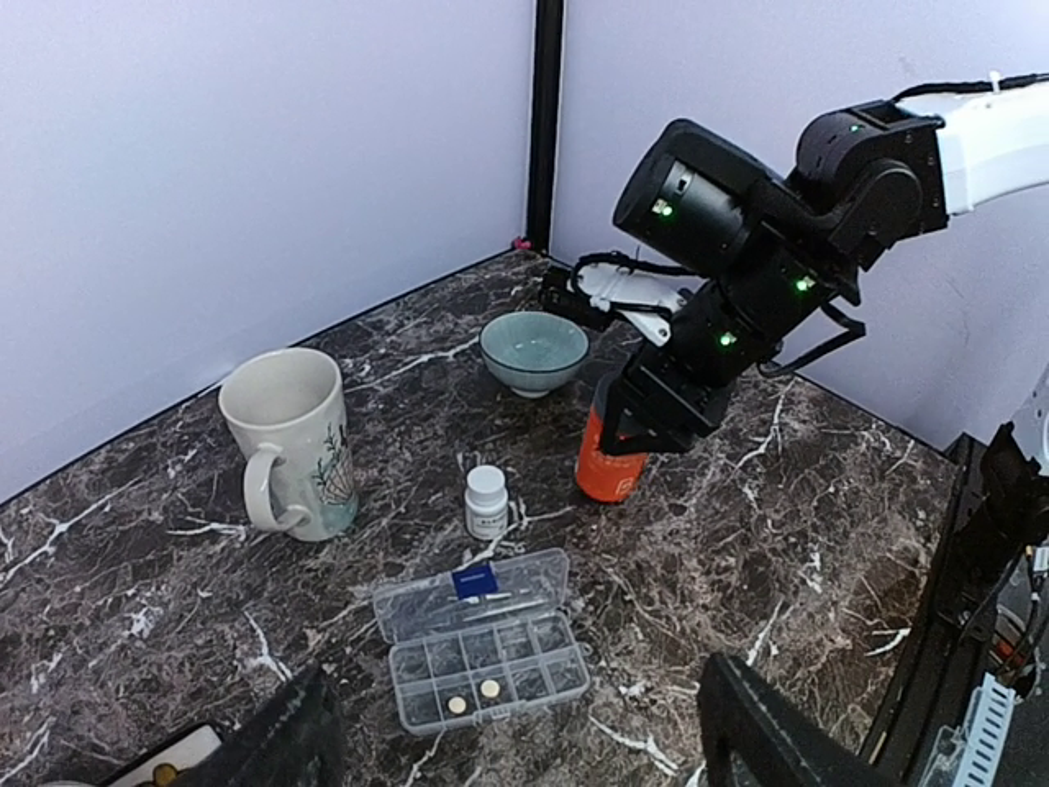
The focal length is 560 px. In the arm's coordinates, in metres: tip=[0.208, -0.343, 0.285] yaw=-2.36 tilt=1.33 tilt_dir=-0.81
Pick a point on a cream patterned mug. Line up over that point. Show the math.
Cream patterned mug: pixel (295, 443)
Spot straight below the gripper: below the image
Error right in the image ≈ -0.142 m
Error up in the image ≈ 0.225 m
Image right, in the arm's axes = (cos(yaw), sin(yaw)) = (cos(-2.36), sin(-2.36)) = (-0.710, -0.704)
Image up, in the arm's axes = (-sin(yaw), cos(yaw)) = (0.704, -0.710)
Move = error right × image right + error up × image up = -0.142 × (-0.710, -0.704) + 0.225 × (0.704, -0.710) = (0.259, -0.060) m
Target = tip + move = (0.208, -0.343) + (0.259, -0.060) = (0.467, -0.403) m
Distance to move = √(0.259² + (-0.060)²) = 0.266 m
Lined up before moving (within 0.02 m)? 0.266 ≥ 0.02, so no
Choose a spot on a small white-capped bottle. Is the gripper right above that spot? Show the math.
Small white-capped bottle: pixel (484, 500)
Spot straight below the gripper: below the image
Error right in the image ≈ -0.014 m
Error up in the image ≈ 0.243 m
Image right, in the arm's axes = (cos(yaw), sin(yaw)) = (cos(-2.36), sin(-2.36)) = (-0.710, -0.704)
Image up, in the arm's axes = (-sin(yaw), cos(yaw)) = (0.704, -0.710)
Move = error right × image right + error up × image up = -0.014 × (-0.710, -0.704) + 0.243 × (0.704, -0.710) = (0.181, -0.163) m
Target = tip + move = (0.208, -0.343) + (0.181, -0.163) = (0.389, -0.506) m
Distance to move = √(0.181² + (-0.163)²) = 0.244 m
Lined up (within 0.02 m)? 0.244 ≥ 0.02, so no
